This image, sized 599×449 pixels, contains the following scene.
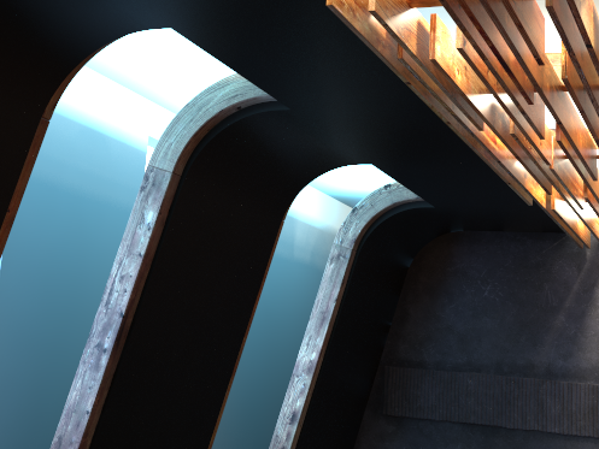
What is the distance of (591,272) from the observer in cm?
1006

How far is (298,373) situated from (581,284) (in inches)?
111

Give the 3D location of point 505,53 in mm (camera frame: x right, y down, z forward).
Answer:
(855, -711, 4424)

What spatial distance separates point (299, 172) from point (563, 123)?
2.31 m

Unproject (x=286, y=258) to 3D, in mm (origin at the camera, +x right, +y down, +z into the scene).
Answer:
(-140, 334, 10932)

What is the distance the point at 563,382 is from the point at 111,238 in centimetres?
452

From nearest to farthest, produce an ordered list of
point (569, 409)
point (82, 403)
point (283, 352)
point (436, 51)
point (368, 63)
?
point (436, 51), point (368, 63), point (82, 403), point (569, 409), point (283, 352)

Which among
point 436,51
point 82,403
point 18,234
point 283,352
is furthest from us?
point 283,352

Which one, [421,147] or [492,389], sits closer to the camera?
[421,147]

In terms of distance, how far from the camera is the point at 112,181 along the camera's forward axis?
773 cm

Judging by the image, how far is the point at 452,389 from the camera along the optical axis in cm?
1033

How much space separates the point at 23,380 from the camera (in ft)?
22.3

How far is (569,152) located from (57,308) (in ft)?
11.3

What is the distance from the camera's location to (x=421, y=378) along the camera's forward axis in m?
10.5

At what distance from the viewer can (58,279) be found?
7.12 m

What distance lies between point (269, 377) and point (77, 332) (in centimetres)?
350

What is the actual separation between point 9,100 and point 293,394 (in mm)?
5114

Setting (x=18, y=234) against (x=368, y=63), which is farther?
(x=18, y=234)

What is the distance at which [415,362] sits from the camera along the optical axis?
10.5 m

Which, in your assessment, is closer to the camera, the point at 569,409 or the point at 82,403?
the point at 82,403

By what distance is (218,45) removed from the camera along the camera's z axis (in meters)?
4.86

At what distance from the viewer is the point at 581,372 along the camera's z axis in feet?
32.7

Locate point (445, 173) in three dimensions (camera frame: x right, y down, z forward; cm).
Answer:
(102, -36, 758)
